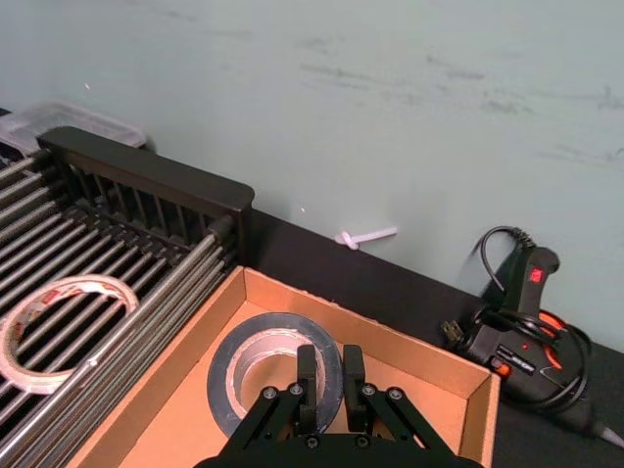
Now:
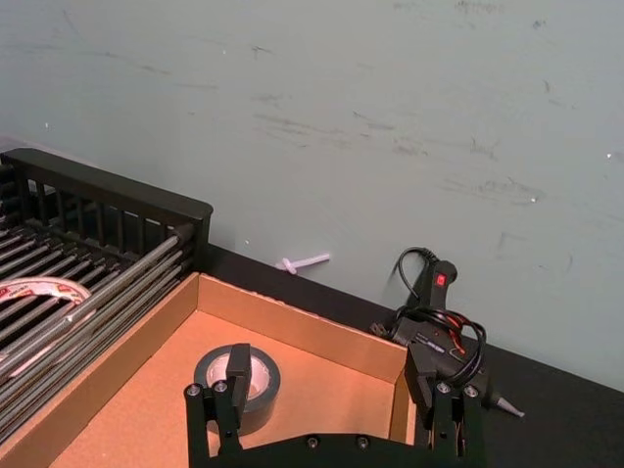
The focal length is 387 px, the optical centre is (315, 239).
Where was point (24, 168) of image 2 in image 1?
[62, 153]
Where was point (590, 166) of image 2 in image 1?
out of view
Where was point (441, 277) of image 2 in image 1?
[537, 271]
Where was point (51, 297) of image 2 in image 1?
[99, 294]
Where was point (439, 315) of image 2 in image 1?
[530, 325]
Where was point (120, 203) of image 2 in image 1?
[156, 189]
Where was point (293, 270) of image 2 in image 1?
[354, 245]
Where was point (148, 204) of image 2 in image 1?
[183, 191]
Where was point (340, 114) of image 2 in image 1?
[408, 60]
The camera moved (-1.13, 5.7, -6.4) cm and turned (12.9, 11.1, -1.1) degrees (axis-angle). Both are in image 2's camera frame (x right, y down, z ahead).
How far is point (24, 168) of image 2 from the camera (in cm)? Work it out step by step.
Match in image 1: (62, 153)
Lens distortion: small
With the camera's turn undone = (62, 153) rotated by (-12.9, -11.1, 1.1) degrees = (-51, 229)
Disparity in x = -51 − 24 = -75 px
Pixels from centre = -51 − 315 = -366 px
Depth = (focal length × move right − pixels from centre × move ahead) ÷ disparity = (387 × (-1.13) − (-366) × (-6.4)) ÷ (-75) = (-437.31 − 2342.4) ÷ (-75) = -2779.71 ÷ (-75) = 37.1 cm
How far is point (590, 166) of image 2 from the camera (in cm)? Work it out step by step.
Match in image 1: out of view, so can't triangulate
Estimated depth ≈ 31.6 cm
